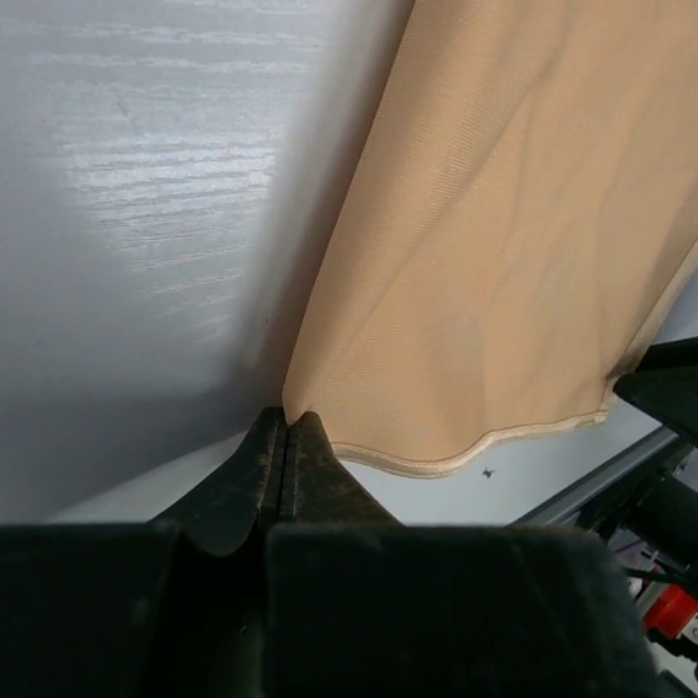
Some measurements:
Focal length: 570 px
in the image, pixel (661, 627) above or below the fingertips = below
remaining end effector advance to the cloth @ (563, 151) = 70 mm
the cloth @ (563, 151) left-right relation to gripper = right
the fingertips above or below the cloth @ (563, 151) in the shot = below
